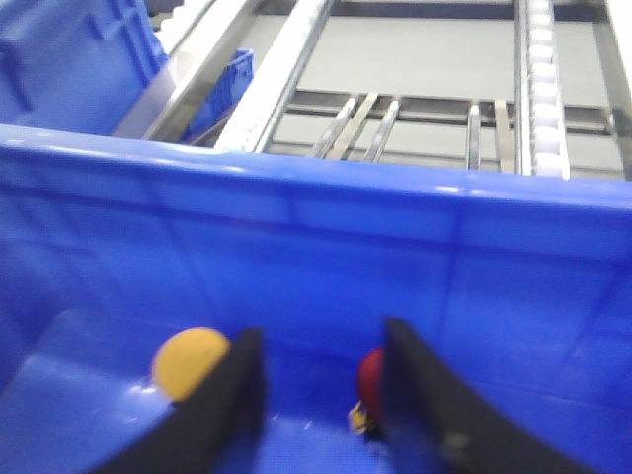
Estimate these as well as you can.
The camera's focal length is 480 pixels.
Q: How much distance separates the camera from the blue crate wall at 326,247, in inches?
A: It's roughly 8.5 in from the lens.
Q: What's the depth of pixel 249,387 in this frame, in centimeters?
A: 8.9 cm or so.
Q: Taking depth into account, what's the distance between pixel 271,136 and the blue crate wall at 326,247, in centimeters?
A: Best guess: 29.2 cm.
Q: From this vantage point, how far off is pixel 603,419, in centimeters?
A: It's about 25.9 cm away.
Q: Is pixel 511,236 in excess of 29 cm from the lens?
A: no
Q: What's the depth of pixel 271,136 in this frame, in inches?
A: Somewhere near 19.1 in.
